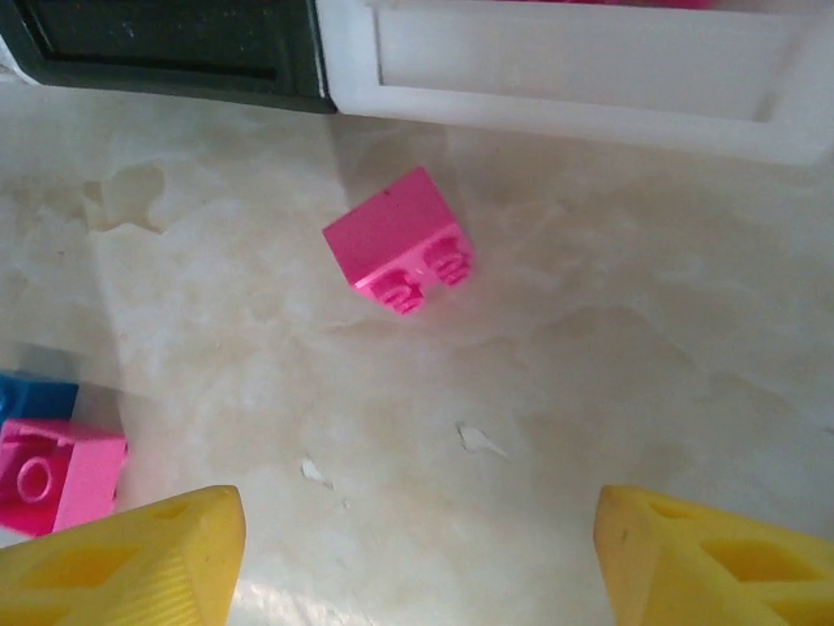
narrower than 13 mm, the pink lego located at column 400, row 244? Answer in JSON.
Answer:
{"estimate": false}
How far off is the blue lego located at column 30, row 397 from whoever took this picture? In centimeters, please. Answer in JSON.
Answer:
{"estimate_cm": 17.1}
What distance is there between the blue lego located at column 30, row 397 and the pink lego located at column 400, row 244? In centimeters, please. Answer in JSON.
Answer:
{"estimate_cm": 14.1}
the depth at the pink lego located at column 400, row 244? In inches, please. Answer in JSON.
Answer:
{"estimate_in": 5.1}
